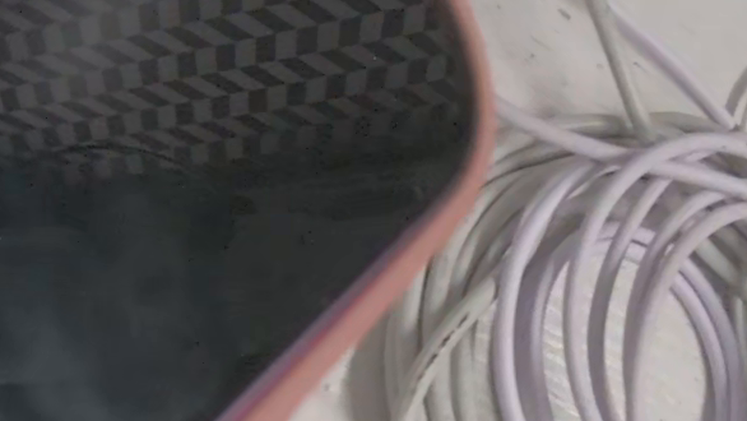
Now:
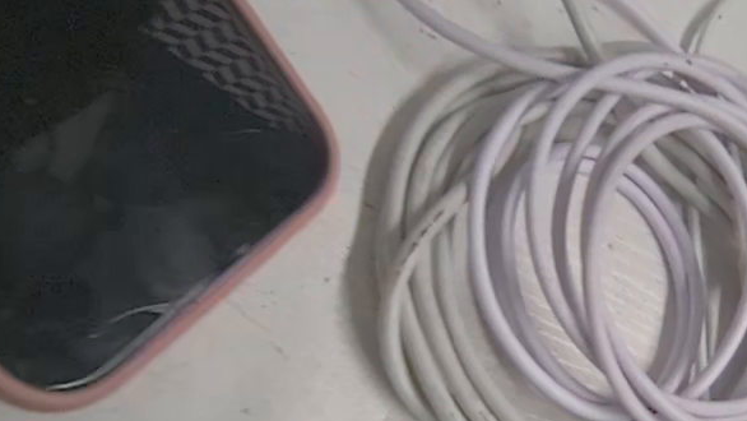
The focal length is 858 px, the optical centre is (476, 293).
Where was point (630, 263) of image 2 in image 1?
[668, 360]
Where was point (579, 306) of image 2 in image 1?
out of view
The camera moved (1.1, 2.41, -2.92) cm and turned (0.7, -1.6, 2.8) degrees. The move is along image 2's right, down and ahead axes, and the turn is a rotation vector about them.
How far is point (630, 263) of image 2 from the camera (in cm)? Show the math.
Same point in image 1: (668, 360)
Lens distortion: small
Without the rotation = (668, 360) rotated by (-0.7, 1.6, -2.8) degrees = (697, 361)
Parallax in y = 361 - 263 = 98 px
Pixels from centre = 361 - 293 = 68 px
Depth = (focal length · move down - pixels from centre · move ahead) / parallax = (858 · 2.41 - 68 · (-2.92)) / 98 = (2067.78 - (-198.56)) / 98 = 2266.34 / 98 = 23.1 cm
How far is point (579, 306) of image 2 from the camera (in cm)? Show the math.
Same point in image 1: out of view, so can't triangulate
Depth by eye ≈ 20.8 cm
